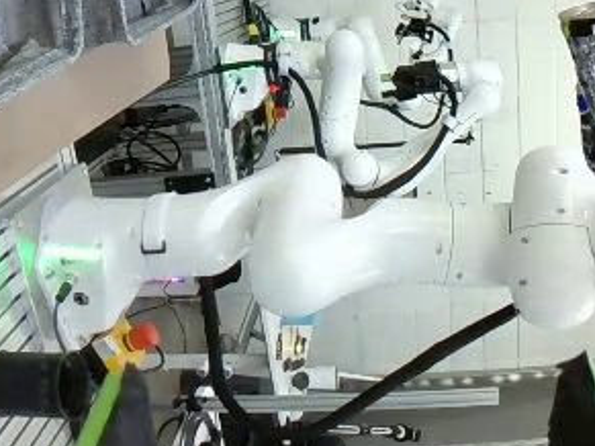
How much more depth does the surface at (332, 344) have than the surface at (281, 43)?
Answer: 195 centimetres.
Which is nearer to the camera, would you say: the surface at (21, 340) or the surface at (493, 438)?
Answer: The surface at (21, 340).
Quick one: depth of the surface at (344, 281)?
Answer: 87 centimetres.
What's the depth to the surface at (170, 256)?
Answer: 94 centimetres.
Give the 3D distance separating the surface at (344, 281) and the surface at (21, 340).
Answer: 42 centimetres.
